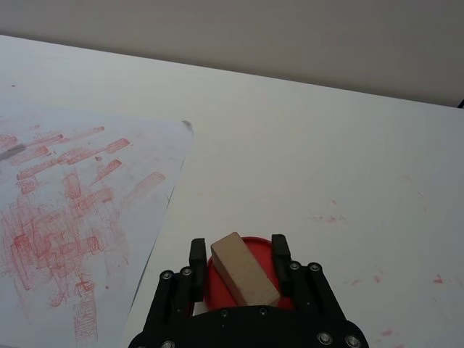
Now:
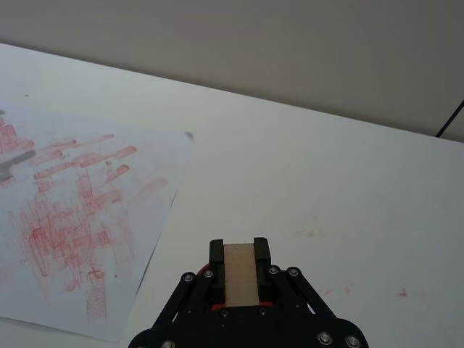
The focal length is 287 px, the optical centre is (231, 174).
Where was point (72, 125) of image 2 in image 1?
[59, 118]
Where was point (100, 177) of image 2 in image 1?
[89, 175]
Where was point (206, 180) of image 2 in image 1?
[207, 174]
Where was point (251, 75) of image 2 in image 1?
[254, 54]
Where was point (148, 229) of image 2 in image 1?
[144, 231]
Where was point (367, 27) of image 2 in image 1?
out of view
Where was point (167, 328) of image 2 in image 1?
on the gripper
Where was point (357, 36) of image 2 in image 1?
out of view
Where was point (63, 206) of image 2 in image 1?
[48, 209]
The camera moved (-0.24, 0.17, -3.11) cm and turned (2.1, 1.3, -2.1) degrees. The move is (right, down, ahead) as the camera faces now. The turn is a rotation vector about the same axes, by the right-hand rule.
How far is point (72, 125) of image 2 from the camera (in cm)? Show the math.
Match in image 1: (59, 118)
Lens distortion: small
Without the rotation = (59, 118) rotated by (-2.1, -1.3, 2.1) degrees = (53, 122)
Parallax in x = 53 - 72 = -19 px
Pixels from centre = 53 - 231 = -178 px
Depth = (focal length · move right - pixels from centre · move ahead) / parallax = (287 · (-0.24) - (-178) · (-3.11)) / (-19) = (-68.88 - 553.58) / (-19) = -622.46 / (-19) = 32.8 cm
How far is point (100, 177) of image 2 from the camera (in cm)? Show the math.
Match in image 1: (89, 175)
Lens distortion: small
Without the rotation = (89, 175) rotated by (-2.1, -1.3, 2.1) degrees = (81, 180)
Parallax in x = 81 - 100 = -19 px
Pixels from centre = 81 - 231 = -150 px
Depth = (focal length · move right - pixels from centre · move ahead) / parallax = (287 · (-0.24) - (-150) · (-3.11)) / (-19) = (-68.88 - 466.5) / (-19) = -535.38 / (-19) = 28.2 cm
